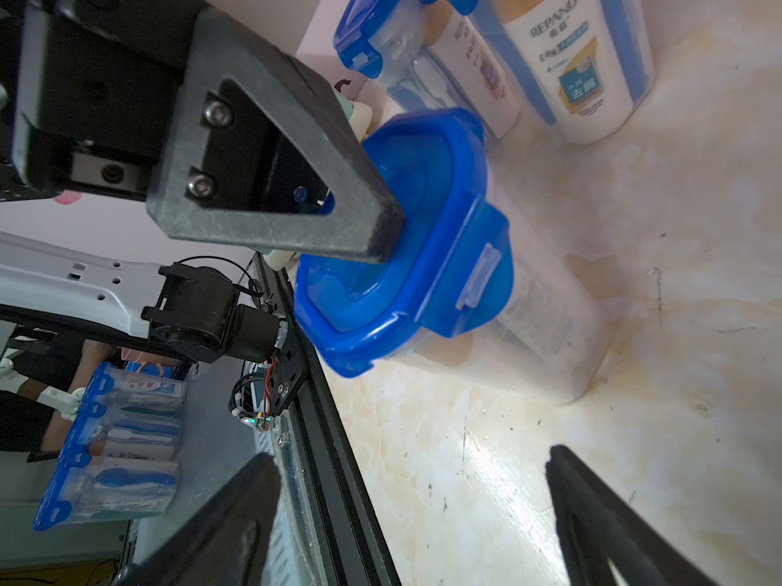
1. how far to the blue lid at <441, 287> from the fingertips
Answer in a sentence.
The straight-line distance between the gripper tips and the blue lid at <441, 287> is 5.1 centimeters.
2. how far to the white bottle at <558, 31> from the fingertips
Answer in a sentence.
The straight-line distance between the gripper tips and the white bottle at <558, 31> is 20.2 centimeters.
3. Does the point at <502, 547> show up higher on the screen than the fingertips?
No.
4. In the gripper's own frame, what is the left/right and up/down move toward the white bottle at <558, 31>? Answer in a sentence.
To line the gripper up with the white bottle at <558, 31> in its own frame, it should move 7.5 centimeters right and 12.0 centimeters up.
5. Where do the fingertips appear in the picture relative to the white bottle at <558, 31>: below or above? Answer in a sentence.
In the picture, the fingertips are below the white bottle at <558, 31>.
